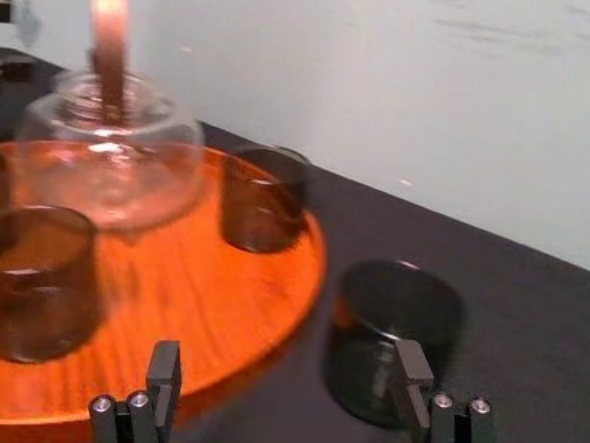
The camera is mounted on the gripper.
The camera is separated from point (303,255) by 0.382 meters.
Seen from the camera, point (413,150) lies at a depth of 0.479 meters.
Comparing how far point (84,362) and point (589,314) are from the camera, the nearer is point (84,362).
Of point (422,307) and point (272,211), the more remote from the camera is point (272,211).
From the viewpoint of this photo, point (16,322) is 0.251 meters away.
